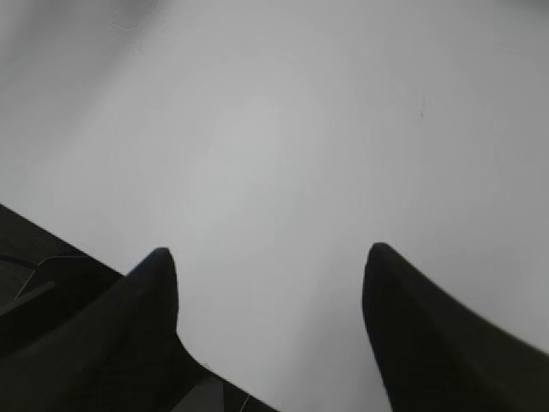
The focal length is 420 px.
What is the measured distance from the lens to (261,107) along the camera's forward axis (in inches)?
12.47

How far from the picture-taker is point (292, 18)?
1.096ft

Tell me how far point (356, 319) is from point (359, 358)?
2.4 cm

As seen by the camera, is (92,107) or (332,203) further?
(92,107)

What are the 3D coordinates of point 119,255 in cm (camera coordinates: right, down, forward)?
(-10.9, 4.5, 29.4)

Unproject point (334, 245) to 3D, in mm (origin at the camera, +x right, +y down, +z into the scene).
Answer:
(40, 38, 290)

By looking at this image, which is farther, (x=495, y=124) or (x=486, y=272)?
(x=495, y=124)

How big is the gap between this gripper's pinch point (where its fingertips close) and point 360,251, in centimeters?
17.8

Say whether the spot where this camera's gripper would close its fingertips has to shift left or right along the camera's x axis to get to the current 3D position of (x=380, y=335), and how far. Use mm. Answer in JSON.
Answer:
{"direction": "right", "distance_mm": 28}

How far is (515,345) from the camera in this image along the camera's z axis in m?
0.07

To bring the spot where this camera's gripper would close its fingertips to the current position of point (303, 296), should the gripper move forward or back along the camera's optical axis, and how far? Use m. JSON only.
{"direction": "forward", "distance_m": 0.162}

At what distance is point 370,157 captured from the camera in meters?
0.30

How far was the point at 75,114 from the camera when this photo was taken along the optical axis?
1.053ft

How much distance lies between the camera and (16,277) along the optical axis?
1.01 metres

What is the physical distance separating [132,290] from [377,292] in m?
0.06

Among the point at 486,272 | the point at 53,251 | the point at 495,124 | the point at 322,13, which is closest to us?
the point at 486,272

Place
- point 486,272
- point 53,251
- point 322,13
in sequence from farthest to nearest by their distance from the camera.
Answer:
point 53,251 → point 322,13 → point 486,272

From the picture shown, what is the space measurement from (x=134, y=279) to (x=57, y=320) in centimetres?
65.1

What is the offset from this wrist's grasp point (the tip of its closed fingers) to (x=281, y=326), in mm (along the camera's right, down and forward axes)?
(5, 65, 158)

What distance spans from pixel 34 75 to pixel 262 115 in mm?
180

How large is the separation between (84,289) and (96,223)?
549mm

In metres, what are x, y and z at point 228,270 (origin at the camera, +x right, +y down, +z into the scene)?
(-0.033, 0.055, 0.289)

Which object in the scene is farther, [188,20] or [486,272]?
[188,20]

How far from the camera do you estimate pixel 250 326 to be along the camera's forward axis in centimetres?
28.0

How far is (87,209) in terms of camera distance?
0.995 feet

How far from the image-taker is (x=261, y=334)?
0.913 ft

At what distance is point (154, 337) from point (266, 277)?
189mm
